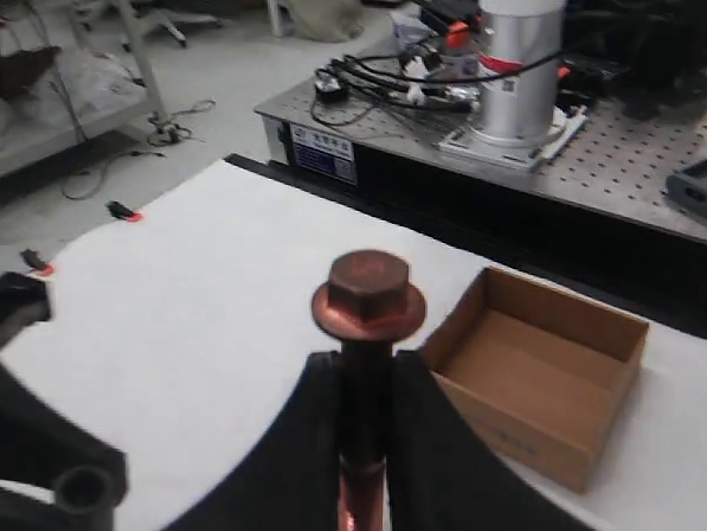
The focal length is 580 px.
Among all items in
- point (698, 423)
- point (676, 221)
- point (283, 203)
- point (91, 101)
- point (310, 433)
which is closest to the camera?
point (310, 433)

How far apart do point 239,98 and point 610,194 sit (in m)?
2.625

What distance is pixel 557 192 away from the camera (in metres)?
0.675

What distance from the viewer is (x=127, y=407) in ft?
1.837

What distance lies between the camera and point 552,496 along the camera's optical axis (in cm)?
45.5

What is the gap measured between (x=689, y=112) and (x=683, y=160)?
0.491ft

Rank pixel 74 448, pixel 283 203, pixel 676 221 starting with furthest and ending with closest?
pixel 283 203 > pixel 676 221 > pixel 74 448

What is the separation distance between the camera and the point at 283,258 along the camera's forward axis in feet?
2.366

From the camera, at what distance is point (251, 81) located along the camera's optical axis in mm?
3193

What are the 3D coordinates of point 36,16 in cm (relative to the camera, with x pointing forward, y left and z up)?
(204.7, 111.9, 88.0)

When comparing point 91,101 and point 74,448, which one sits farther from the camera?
point 91,101

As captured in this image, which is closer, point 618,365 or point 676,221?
point 618,365

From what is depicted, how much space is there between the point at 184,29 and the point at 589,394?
412.4 cm

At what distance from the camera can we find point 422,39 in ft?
3.522

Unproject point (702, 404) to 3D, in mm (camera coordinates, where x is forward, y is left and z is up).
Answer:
(505, -301, -120)

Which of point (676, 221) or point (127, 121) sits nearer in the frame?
point (676, 221)

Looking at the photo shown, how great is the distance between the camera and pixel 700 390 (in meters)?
0.516

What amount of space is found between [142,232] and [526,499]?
31.00 inches

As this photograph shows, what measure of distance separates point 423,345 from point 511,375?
3.67 inches

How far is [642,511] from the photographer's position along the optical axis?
17.24 inches

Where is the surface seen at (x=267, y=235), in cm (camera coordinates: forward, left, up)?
(76.6, 11.4, 4.0)

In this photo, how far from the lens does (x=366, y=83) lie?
38.42 inches

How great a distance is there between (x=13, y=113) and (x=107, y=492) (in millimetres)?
2554
